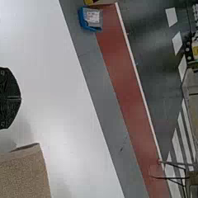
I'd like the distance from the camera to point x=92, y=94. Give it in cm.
around 190.0 centimetres
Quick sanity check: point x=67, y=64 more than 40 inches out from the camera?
nope
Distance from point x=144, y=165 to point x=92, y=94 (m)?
around 1.632 metres
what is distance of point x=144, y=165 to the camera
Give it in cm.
around 285.4 centimetres
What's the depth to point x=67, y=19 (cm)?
around 171.9 centimetres
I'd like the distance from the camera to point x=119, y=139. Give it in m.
around 2.284 metres
